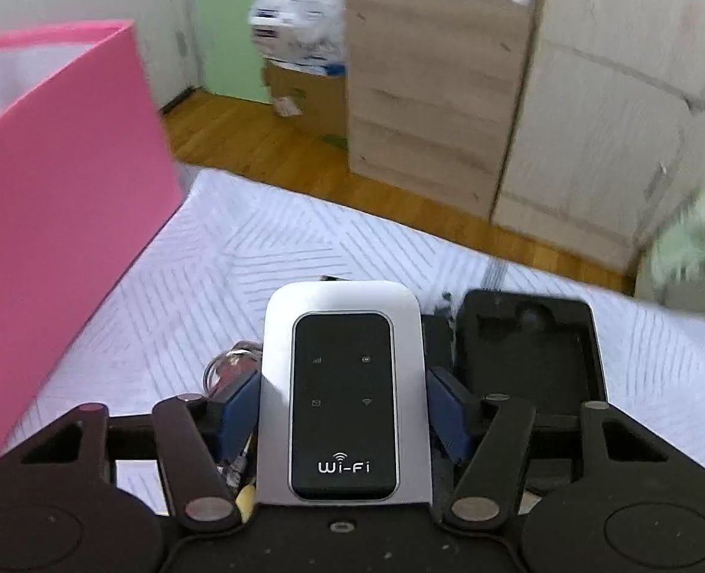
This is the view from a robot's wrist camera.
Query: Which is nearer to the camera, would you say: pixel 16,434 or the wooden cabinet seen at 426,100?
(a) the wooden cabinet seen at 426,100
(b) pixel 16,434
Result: (b) pixel 16,434
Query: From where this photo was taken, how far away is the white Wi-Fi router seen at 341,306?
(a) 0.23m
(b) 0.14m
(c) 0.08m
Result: (b) 0.14m
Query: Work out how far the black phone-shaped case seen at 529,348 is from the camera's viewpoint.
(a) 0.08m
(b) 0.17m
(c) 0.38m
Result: (b) 0.17m
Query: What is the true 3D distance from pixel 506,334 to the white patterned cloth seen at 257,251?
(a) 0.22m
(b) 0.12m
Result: (b) 0.12m
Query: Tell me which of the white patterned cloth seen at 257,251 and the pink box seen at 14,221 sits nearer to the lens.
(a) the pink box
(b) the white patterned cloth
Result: (a) the pink box
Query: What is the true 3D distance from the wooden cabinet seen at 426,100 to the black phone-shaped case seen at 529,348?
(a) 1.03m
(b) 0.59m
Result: (a) 1.03m
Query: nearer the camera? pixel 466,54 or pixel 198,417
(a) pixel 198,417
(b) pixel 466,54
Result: (a) pixel 198,417
